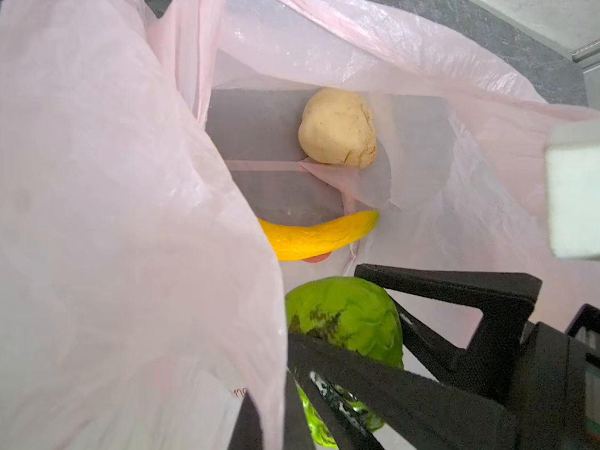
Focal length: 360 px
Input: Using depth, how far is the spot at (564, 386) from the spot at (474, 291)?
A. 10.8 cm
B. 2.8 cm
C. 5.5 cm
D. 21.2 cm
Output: C
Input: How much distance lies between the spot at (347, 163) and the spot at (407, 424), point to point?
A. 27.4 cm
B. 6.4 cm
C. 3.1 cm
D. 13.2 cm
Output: A
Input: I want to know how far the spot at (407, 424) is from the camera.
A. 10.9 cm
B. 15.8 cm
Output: A
